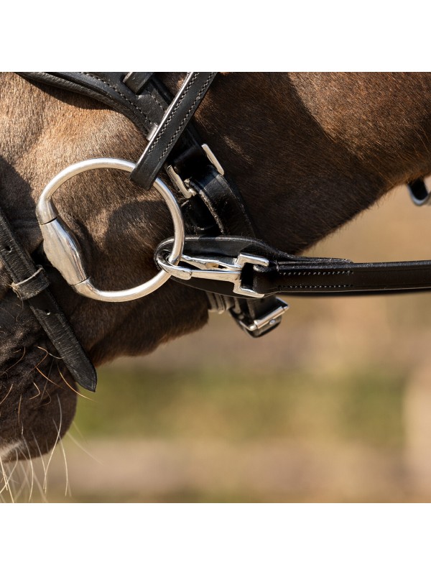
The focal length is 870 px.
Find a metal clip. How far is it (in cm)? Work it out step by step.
Pixel: (215, 270)
Opposite edges: (157, 263), (266, 266)
Apparent span = √((266 - 157)² + (266 - 263)²) = 109 px
True span ≈ 6.0 cm
Distance from the camera = focal length · true span / apparent span = 870 · 6.0 / 109 = 47.9 cm
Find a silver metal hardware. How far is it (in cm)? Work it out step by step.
Pixel: (72, 249)
Opposite edges: (37, 205), (169, 272)
Apparent span = √((169 - 37)² + (272 - 205)²) = 148 px
True span ≈ 8.0 cm
Distance from the camera = focal length · true span / apparent span = 870 · 8.0 / 148 = 47.0 cm
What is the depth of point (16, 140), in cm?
47.3
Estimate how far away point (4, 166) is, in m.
0.473
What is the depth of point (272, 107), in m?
0.477
